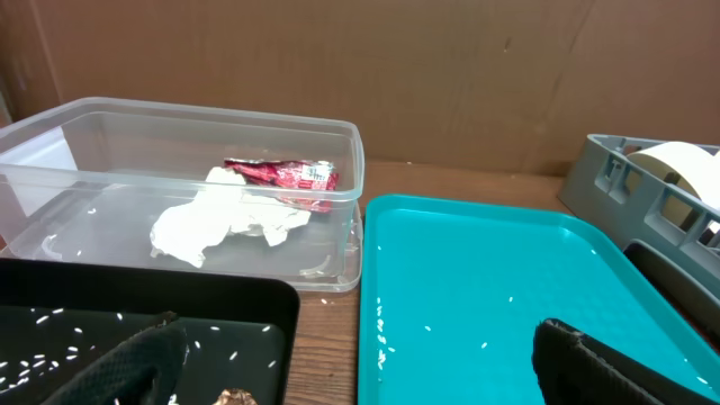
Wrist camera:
L/R of the teal tray @ (478, 269) w.r.t. gripper:
Right
sideways move to the red wrapper:
Left by 0.065 metres
sideways move to the black tray @ (43, 286):
Left by 0.243 metres
